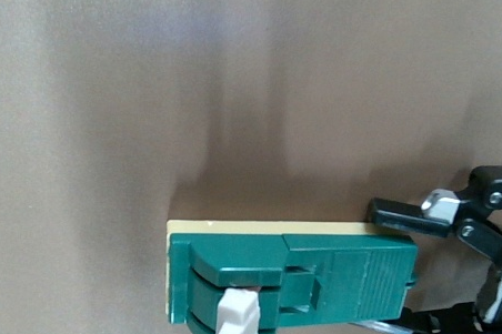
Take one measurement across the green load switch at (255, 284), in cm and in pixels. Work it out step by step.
Physical size ≈ 12.1 cm
Endpoints: (168, 284), (412, 284)
Size in pixels = 412 - 168 = 244 px
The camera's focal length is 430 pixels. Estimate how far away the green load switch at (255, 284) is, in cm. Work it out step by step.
Depth = focal length * physical size / size in pixels = 430 * 12.1 / 244 = 21.3 cm
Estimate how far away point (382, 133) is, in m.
0.21
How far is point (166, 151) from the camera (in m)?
0.19
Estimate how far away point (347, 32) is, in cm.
18.6
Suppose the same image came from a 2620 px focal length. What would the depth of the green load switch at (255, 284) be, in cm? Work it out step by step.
Depth = focal length * physical size / size in pixels = 2620 * 12.1 / 244 = 129.9 cm
